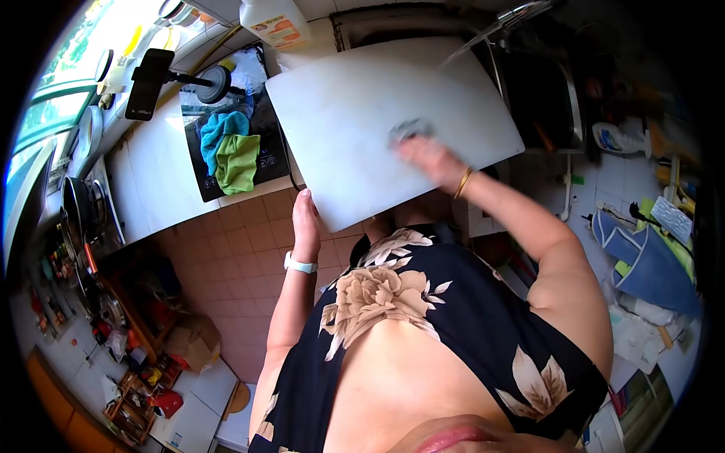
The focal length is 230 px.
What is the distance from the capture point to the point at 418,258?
1.046 ft

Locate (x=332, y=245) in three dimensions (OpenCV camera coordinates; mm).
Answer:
(-183, 38, 1533)

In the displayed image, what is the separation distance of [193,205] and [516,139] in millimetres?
979

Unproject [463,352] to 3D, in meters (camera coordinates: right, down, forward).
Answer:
(0.100, 0.109, 0.191)

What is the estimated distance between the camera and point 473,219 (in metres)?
1.067

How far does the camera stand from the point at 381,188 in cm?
44.6

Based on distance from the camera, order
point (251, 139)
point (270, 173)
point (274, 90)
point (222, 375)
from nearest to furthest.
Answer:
1. point (274, 90)
2. point (251, 139)
3. point (270, 173)
4. point (222, 375)

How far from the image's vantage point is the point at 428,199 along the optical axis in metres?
1.255

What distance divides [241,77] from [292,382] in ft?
2.127

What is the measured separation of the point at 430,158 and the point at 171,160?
80.4 cm

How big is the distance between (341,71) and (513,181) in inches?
50.13

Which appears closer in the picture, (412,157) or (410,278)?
(410,278)

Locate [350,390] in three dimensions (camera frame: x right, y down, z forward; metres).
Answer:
(-0.010, 0.159, 0.208)

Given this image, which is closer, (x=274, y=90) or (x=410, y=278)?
(x=410, y=278)

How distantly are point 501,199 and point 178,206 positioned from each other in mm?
922

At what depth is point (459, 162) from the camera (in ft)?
1.295

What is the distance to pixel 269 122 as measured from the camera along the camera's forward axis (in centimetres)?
46.4

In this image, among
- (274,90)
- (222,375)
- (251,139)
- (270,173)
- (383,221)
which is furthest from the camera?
(222,375)

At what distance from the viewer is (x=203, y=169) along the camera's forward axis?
0.509 metres

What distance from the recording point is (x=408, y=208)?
3.975ft

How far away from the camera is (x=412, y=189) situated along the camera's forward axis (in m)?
0.450

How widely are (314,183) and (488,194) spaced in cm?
33.2

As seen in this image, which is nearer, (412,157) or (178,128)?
(412,157)
